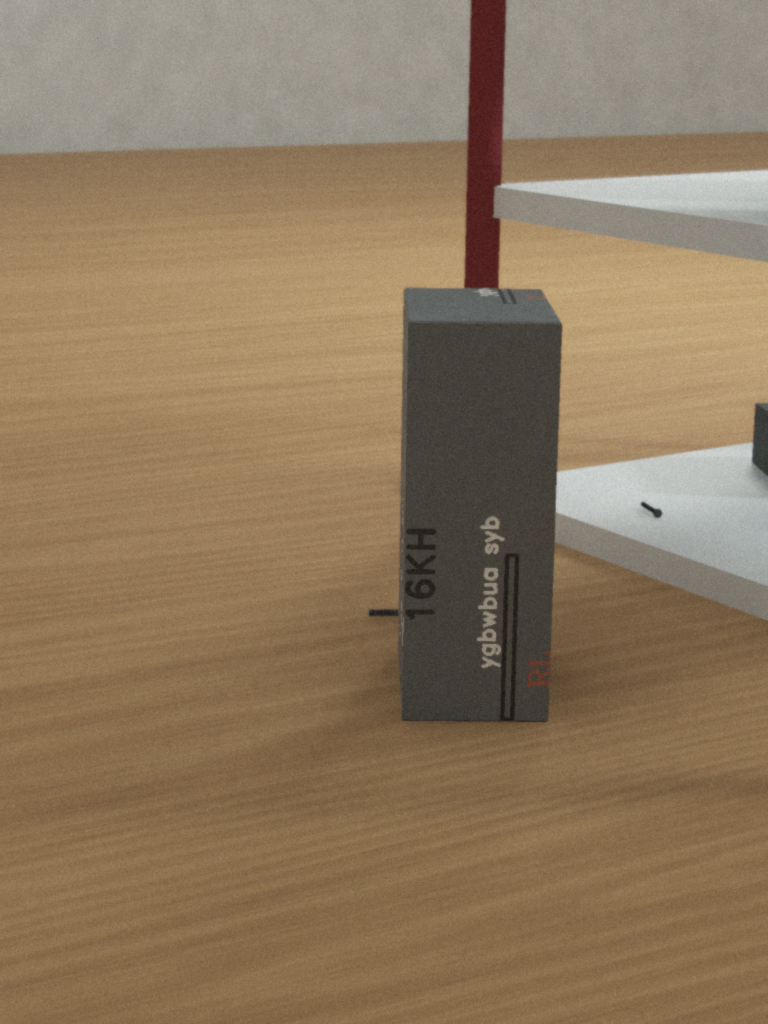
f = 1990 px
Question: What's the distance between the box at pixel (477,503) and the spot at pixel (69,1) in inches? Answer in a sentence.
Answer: From the box at pixel (477,503) to the spot at pixel (69,1) it is 118.4 inches.

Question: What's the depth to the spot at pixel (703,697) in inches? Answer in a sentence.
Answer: The spot at pixel (703,697) lies at roughly 33.9 inches from the camera.

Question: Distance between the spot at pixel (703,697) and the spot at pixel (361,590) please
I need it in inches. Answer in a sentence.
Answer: The real-world distance between the spot at pixel (703,697) and the spot at pixel (361,590) is approximately 8.4 inches.

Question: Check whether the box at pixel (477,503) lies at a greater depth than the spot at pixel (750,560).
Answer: no

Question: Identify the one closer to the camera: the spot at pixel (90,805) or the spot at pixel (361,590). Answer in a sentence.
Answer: Of the two, the spot at pixel (90,805) and the spot at pixel (361,590), the one nearest the camera is the spot at pixel (90,805).

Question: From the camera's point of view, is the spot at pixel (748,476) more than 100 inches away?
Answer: no

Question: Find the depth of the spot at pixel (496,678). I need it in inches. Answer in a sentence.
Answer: The distance from the camera to the spot at pixel (496,678) comes out to 32.4 inches.

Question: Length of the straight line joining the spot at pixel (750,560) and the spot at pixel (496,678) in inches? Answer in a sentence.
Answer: The real-world distance between the spot at pixel (750,560) and the spot at pixel (496,678) is approximately 9.3 inches.

